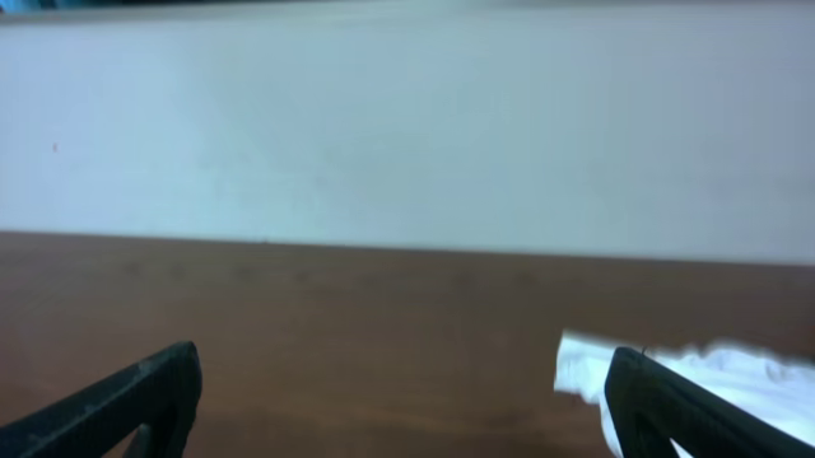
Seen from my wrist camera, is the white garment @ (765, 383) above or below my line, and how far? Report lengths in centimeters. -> down: 20.6 centimeters
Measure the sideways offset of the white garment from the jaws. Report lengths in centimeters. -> right: 32.0 centimeters
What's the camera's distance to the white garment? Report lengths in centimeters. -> ~36.3 centimeters
